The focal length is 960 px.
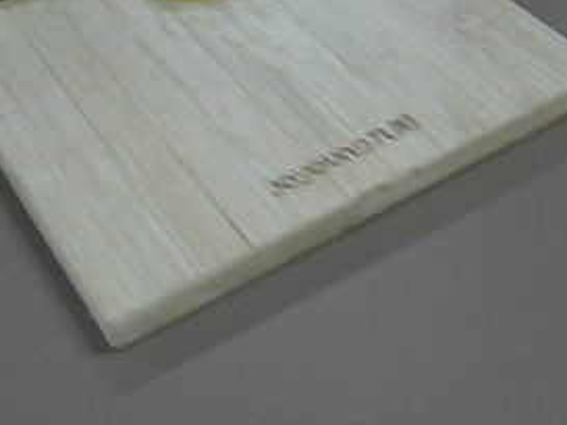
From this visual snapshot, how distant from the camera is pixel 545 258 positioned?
0.374 meters

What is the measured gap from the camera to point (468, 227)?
15.29 inches

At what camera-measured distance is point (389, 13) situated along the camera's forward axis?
0.460 meters

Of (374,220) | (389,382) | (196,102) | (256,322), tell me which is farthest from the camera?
(196,102)

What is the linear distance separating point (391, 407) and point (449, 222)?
0.295ft

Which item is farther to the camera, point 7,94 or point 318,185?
point 7,94

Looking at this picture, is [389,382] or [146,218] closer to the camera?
[389,382]

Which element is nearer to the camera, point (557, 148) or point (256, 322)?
point (256, 322)

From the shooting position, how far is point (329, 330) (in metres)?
0.360

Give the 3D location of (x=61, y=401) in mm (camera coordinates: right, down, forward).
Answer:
(-82, 70, 348)

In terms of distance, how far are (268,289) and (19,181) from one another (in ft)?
0.395

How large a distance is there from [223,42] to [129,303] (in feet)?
0.512

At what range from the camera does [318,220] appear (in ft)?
1.234

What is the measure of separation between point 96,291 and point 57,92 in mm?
124

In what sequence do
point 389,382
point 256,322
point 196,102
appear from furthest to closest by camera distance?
1. point 196,102
2. point 256,322
3. point 389,382

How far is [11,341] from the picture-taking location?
14.51 inches

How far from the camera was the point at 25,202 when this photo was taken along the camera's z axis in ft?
1.321

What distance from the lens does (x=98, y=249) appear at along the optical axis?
0.375 m

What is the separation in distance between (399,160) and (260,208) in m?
0.060

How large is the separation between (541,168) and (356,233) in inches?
3.25

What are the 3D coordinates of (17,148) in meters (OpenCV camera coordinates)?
(-0.117, -0.028, 0.421)

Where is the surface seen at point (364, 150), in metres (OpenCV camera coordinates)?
(0.033, -0.025, 0.399)

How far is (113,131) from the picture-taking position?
1.384 feet
